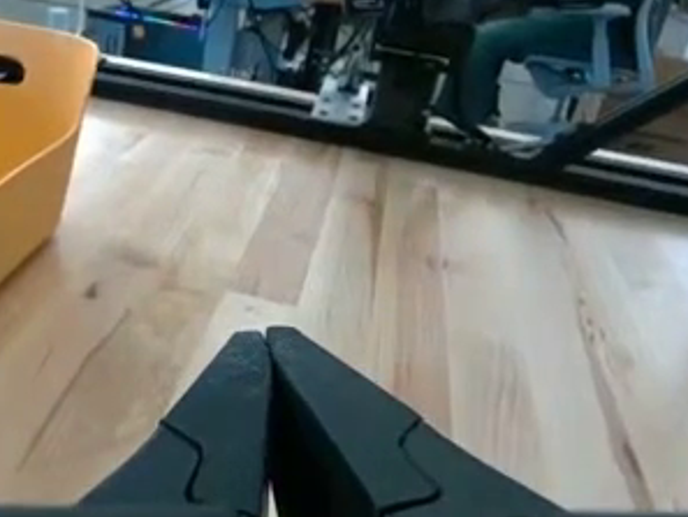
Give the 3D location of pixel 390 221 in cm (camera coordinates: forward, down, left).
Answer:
(60.8, -3.0, -3.3)

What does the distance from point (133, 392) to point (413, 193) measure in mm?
374

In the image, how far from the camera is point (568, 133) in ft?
2.465

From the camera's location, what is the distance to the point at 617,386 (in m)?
0.461

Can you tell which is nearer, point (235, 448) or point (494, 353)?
point (235, 448)

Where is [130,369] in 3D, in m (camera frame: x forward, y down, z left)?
(0.371, 0.057, 0.108)

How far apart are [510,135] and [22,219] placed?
532mm

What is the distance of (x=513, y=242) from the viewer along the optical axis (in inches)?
24.34

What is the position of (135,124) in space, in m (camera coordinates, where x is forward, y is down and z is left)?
(0.702, -0.130, 0.202)

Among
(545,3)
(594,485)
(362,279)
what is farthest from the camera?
(545,3)

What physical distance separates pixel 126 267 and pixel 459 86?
0.414m

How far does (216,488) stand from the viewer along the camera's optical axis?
61mm

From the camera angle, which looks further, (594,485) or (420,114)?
(420,114)

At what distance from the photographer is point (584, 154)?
29.54 inches

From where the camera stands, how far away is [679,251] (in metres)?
0.674

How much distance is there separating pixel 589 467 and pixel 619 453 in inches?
0.94

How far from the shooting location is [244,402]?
0.259 ft

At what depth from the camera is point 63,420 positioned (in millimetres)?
328

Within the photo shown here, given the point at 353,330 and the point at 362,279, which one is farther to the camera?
the point at 362,279

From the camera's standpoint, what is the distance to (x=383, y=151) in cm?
76.2

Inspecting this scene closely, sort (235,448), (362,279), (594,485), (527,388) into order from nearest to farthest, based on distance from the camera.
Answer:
(235,448)
(594,485)
(527,388)
(362,279)

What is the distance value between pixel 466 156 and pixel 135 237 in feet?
1.221

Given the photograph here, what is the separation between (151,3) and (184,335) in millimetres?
2389
